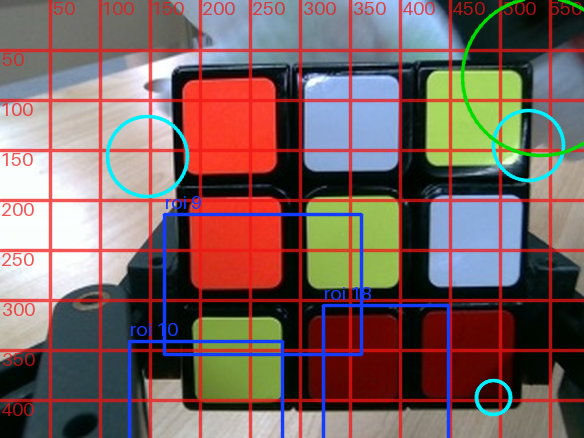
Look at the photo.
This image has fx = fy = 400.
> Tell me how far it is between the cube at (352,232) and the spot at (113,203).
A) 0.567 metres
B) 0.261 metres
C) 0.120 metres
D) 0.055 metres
B)
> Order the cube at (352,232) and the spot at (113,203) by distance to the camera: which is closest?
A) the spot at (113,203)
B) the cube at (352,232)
B)
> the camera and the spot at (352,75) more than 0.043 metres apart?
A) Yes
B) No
A)
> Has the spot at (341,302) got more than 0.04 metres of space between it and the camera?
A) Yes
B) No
A)
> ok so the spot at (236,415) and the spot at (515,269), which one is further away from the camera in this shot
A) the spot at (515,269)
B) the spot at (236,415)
B)
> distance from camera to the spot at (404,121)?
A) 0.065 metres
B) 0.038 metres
A)
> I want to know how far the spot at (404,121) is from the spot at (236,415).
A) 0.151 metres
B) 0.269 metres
A)
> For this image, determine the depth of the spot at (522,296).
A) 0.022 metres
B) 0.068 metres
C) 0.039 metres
B)
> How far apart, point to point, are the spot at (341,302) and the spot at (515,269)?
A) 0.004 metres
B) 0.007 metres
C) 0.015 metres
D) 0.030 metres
D)
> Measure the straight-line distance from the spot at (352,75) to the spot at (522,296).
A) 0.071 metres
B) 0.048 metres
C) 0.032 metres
B)
